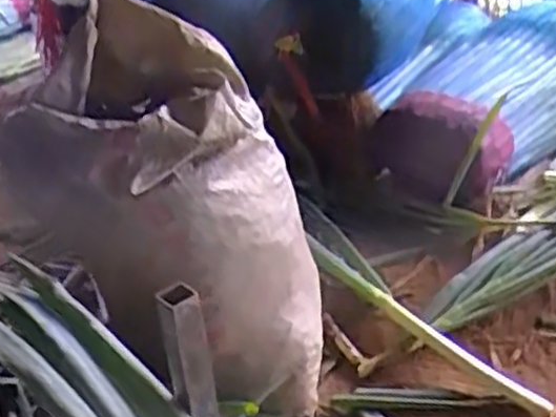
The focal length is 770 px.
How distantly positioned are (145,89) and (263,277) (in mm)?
383

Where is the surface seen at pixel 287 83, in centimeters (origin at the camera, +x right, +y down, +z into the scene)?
(2.1, -27.8, 170.2)

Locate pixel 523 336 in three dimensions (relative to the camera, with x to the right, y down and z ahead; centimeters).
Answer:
(36.8, 19.2, 115.3)

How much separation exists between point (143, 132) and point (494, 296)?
0.602 m

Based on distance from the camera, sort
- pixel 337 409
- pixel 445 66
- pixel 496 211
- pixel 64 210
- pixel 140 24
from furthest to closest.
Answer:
pixel 445 66 → pixel 496 211 → pixel 140 24 → pixel 337 409 → pixel 64 210

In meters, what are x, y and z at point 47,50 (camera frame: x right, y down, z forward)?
(-0.763, -0.523, 2.533)

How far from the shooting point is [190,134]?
95.0 centimetres

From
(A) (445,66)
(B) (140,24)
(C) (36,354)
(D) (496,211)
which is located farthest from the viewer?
(A) (445,66)

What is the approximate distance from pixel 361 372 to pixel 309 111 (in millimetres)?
624

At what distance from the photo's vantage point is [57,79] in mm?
1116

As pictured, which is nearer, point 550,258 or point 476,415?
point 476,415

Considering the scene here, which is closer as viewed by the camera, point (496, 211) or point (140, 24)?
point (140, 24)

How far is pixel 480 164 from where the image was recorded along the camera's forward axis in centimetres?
153.2

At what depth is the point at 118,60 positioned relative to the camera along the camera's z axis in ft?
4.146

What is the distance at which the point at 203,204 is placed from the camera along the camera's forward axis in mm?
1039

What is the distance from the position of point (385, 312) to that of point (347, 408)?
19.9cm

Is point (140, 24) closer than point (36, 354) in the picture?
No

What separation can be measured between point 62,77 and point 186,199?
10.73 inches

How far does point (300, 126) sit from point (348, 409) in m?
0.753

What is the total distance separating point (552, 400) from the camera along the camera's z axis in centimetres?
107.6

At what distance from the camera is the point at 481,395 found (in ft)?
3.574

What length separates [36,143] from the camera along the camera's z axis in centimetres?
102.9

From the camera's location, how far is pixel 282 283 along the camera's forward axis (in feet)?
3.671
